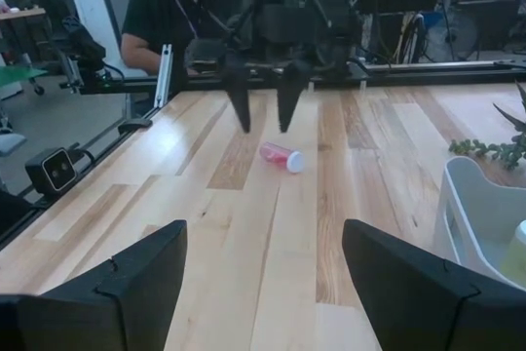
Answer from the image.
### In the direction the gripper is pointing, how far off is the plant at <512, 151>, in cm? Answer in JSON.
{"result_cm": 26.2}

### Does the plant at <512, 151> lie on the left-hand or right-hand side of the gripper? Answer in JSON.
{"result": "right"}

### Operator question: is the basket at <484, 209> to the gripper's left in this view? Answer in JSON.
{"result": false}

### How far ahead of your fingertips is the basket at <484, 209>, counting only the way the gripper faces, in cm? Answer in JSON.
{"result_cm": 13.8}

